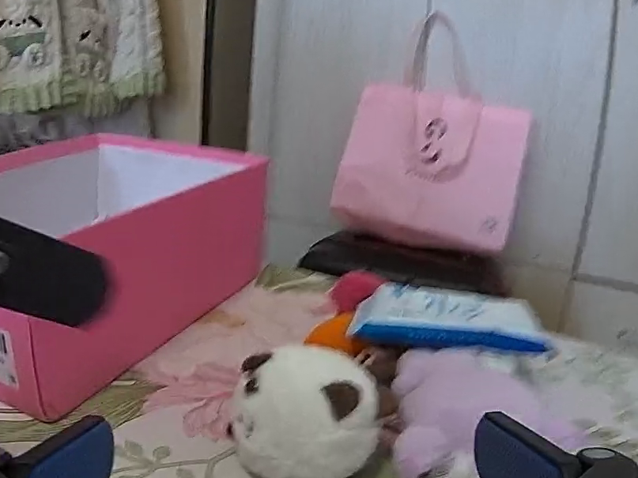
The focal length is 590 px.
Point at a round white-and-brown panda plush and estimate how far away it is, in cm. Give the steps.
Position in the image: (308, 417)
Endpoints: (230, 415), (381, 420)
Apparent size = √((381 − 230)² + (420 − 415)²) = 151 px
Real size ≈ 7.3 cm
Depth = focal length × real size / apparent size = 590 × 7.3 / 151 = 28.5 cm
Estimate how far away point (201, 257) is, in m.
0.436
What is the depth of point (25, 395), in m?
0.315
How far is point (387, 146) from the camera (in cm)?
101.0
